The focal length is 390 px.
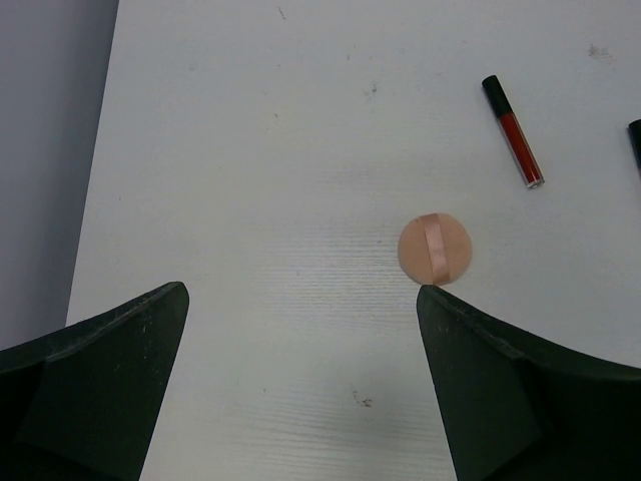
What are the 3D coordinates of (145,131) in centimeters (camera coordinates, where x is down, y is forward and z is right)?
(-11.7, 39.4, -17.3)

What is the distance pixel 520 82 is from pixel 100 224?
0.41 metres

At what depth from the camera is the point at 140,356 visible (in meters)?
0.11

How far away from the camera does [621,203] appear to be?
304mm

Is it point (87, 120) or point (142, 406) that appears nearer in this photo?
point (142, 406)

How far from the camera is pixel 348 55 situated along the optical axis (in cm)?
37.3

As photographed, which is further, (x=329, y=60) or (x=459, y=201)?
(x=329, y=60)

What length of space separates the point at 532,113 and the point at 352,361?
0.26 metres

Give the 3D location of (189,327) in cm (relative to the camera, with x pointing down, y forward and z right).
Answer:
(7.1, 34.4, -11.2)

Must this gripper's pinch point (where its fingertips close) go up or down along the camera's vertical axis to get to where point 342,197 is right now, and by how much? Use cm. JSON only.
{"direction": "up", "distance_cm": 6.0}

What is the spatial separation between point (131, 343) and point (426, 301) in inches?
3.80

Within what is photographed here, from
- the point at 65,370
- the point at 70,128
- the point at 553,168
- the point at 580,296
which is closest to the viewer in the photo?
the point at 65,370

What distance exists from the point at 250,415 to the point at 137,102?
1.077 feet

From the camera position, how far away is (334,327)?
0.32 m

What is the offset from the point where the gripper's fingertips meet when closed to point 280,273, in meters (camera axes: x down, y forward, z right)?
(0.006, 0.190, -0.026)

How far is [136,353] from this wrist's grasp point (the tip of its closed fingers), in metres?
0.06

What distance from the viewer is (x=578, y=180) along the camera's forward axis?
31.3 cm

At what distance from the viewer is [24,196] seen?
1.220 ft

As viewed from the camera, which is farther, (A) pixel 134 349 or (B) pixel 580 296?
(B) pixel 580 296

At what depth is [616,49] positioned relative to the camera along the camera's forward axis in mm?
330

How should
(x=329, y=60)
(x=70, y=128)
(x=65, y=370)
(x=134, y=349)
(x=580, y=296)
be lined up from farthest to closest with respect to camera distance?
(x=70, y=128) → (x=329, y=60) → (x=580, y=296) → (x=134, y=349) → (x=65, y=370)

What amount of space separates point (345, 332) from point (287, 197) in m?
0.13

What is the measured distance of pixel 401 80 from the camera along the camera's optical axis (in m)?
0.36

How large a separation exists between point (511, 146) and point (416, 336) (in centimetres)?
17.5

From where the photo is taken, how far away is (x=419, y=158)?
1.114 ft

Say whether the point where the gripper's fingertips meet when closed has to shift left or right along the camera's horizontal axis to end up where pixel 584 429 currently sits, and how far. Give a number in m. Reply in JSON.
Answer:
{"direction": "right", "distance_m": 0.046}

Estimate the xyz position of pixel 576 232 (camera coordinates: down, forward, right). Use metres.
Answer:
(-0.011, 0.306, 0.205)
